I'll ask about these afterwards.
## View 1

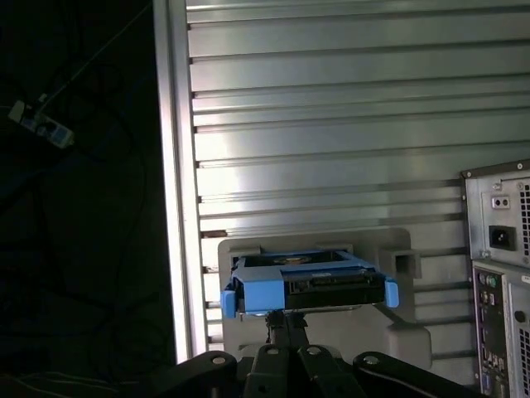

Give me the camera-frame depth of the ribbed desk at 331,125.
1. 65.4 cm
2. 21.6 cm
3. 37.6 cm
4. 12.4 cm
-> 3. 37.6 cm
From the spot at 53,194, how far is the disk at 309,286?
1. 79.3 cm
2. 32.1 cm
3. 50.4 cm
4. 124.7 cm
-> 4. 124.7 cm
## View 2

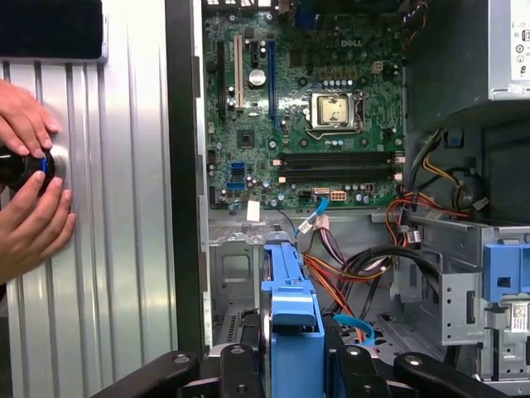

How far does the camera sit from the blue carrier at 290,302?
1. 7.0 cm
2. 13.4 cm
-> 2. 13.4 cm
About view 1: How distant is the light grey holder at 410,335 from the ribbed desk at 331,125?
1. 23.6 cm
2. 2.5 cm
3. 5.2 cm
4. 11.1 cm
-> 1. 23.6 cm
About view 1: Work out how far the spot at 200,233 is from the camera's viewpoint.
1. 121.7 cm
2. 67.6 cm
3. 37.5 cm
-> 3. 37.5 cm
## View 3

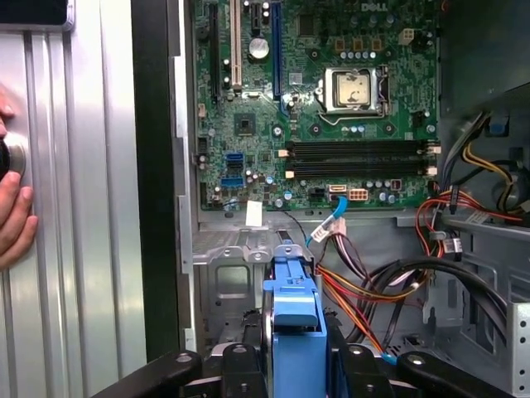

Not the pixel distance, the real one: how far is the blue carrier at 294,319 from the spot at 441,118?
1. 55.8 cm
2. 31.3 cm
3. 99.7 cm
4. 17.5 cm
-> 2. 31.3 cm
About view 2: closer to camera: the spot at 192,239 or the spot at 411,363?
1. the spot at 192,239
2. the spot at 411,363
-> 2. the spot at 411,363
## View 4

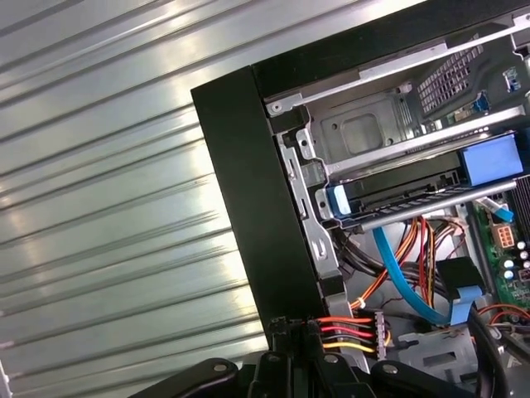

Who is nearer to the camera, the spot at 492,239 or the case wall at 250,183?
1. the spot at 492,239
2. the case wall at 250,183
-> 2. the case wall at 250,183
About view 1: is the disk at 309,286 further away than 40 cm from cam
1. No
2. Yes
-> 1. No
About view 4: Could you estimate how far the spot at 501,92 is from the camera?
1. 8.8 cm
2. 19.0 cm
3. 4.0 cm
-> 2. 19.0 cm
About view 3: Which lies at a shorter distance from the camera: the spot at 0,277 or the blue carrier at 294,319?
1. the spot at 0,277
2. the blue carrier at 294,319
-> 2. the blue carrier at 294,319
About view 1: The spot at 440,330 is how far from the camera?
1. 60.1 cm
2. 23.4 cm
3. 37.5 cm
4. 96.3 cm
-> 3. 37.5 cm
